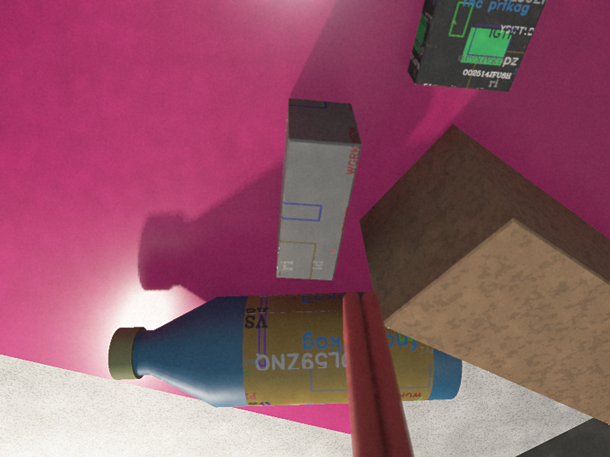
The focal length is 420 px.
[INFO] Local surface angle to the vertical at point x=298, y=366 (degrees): 52
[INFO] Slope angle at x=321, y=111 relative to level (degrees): 90
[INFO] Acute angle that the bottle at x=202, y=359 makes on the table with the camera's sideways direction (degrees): 1
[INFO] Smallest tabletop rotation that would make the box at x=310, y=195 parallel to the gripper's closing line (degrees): 82
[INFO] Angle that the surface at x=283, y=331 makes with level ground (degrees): 71
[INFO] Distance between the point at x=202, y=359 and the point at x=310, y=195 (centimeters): 11.1
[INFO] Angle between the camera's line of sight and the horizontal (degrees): 50
